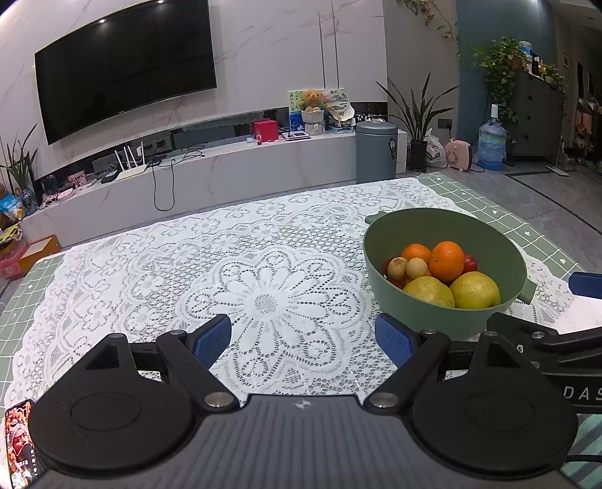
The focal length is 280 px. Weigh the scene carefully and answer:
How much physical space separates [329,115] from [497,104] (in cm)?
158.2

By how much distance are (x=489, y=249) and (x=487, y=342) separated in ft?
0.974

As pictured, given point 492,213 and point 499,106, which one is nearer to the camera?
point 492,213

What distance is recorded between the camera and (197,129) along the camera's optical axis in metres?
1.619

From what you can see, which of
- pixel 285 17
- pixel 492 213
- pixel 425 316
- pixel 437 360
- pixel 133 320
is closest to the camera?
pixel 437 360

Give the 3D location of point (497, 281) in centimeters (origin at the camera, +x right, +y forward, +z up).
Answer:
(24.7, 29.2, -3.8)

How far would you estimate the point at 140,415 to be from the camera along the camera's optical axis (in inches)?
1.89

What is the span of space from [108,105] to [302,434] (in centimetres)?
189.7

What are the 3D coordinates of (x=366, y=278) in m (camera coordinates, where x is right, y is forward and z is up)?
(0.087, 0.374, -0.037)

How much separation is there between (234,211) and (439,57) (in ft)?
7.231

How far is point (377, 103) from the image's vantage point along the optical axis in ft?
5.899

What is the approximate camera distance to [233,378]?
0.858 ft

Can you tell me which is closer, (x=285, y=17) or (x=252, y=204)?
(x=252, y=204)

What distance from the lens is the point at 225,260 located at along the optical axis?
1.439 ft

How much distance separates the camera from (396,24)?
146.9cm

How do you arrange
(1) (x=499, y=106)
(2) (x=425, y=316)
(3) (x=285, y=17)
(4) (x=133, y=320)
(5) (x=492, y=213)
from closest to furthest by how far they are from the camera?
(2) (x=425, y=316), (4) (x=133, y=320), (5) (x=492, y=213), (3) (x=285, y=17), (1) (x=499, y=106)

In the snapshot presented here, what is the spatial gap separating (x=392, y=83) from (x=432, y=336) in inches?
84.31

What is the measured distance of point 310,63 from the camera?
5.041 feet

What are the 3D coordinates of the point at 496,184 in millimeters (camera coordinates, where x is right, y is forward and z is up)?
(1446, 1683, 493)

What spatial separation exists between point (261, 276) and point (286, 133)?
1514 millimetres

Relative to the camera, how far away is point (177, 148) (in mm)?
1643

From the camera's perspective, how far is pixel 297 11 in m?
1.316

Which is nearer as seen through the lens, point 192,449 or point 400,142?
point 192,449
